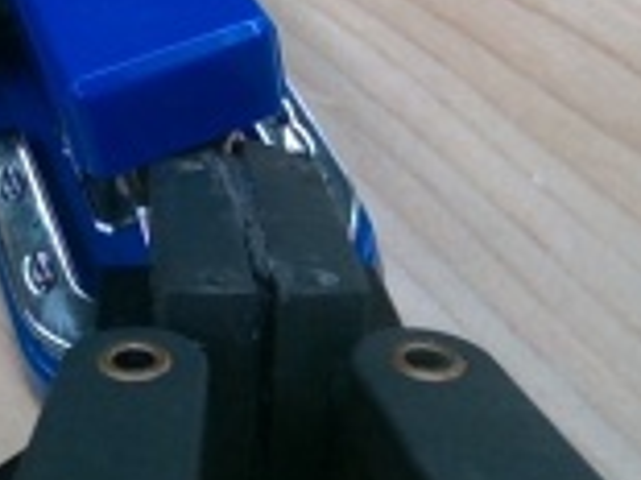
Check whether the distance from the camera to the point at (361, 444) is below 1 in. no
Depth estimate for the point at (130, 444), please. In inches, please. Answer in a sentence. The camera is separated from the point at (130, 444) by 2.4 in.
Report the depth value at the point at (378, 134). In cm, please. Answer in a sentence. The range from the camera to the point at (378, 134) is 16.4 cm.
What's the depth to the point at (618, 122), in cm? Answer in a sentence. The estimated depth of the point at (618, 122) from the camera is 16.7 cm.
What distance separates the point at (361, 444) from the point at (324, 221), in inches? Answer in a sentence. The real-world distance between the point at (361, 444) and the point at (324, 221) is approximately 0.9 in.
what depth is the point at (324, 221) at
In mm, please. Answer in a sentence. From the viewpoint of this photo, the point at (324, 221) is 89 mm away.
